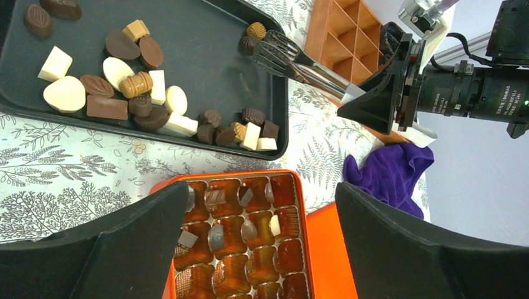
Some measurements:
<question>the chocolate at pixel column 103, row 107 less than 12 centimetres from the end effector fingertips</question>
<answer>nope</answer>
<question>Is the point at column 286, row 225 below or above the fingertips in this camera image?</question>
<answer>below</answer>
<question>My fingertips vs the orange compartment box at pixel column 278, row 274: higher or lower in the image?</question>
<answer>higher</answer>
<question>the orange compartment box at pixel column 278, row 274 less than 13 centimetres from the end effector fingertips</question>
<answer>nope</answer>
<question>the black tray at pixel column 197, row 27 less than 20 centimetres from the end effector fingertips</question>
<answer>nope</answer>
